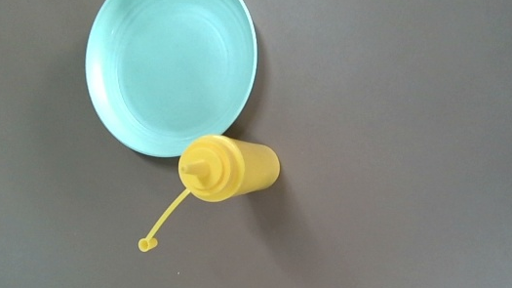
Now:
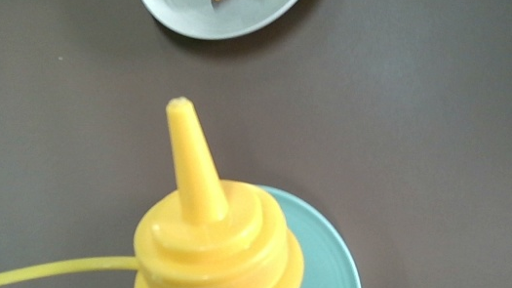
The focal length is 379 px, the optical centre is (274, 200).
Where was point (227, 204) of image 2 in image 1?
moved
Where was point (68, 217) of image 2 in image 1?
[19, 99]
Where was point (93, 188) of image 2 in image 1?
[29, 65]
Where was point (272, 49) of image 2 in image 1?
out of view
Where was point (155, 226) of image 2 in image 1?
moved
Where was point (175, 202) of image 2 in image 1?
moved
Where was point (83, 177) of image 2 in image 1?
[18, 61]
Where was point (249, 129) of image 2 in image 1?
out of view
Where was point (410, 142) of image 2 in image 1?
out of view
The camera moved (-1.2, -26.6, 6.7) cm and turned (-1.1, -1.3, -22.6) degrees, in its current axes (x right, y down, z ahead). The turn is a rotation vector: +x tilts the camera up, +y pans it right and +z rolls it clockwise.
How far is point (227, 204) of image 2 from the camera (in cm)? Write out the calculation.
Same point in image 1: it moved, so can't triangulate
Depth ≈ 9.3 cm
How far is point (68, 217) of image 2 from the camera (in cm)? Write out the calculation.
Same point in image 1: (19, 99)
Lens distortion: small
Corrected for the turn = (19, 99) rotated by (1.1, 1.3, 22.6) degrees = (88, 4)
Shift in y = 4 - 217 = -213 px
Pixels from centre = 4 - 200 = -196 px
Depth = (focal length · move down - pixels from centre · move ahead) / shift = (379 · (-26.6) - (-196) · 6.7) / (-213) = (-10081.4 - (-1313.2)) / (-213) = -8768.2 / (-213) = 41.2 cm
